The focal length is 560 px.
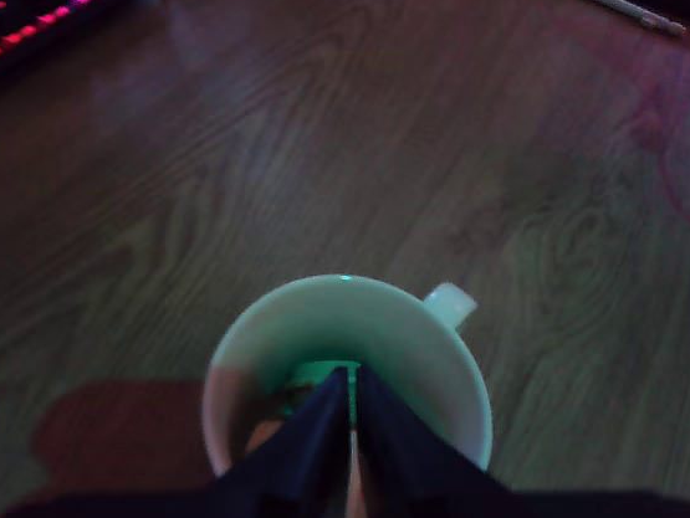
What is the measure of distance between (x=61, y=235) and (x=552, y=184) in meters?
0.262

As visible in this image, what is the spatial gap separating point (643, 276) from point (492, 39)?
0.195m

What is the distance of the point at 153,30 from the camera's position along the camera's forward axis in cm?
35.6

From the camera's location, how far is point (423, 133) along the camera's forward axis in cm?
33.4

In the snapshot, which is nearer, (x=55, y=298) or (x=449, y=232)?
(x=55, y=298)

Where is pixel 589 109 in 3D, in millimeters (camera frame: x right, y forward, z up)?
(155, 362, 95)

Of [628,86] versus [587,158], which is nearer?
[587,158]

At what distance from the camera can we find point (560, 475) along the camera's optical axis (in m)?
0.235

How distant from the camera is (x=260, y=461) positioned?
8.5 centimetres

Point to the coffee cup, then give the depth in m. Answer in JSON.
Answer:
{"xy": [425, 340], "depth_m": 0.184}

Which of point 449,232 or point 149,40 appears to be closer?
point 449,232

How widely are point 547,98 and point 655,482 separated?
0.762ft

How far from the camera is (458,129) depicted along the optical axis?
1.113ft

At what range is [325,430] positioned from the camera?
0.312 feet

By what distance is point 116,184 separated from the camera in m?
0.288

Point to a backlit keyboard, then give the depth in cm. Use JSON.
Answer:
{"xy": [13, 18], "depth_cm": 30.1}

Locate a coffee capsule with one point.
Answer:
(322, 373)

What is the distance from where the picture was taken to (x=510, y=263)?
0.290 meters

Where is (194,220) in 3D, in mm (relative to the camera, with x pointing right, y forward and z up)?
(-76, 282, 20)

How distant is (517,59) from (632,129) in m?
0.087
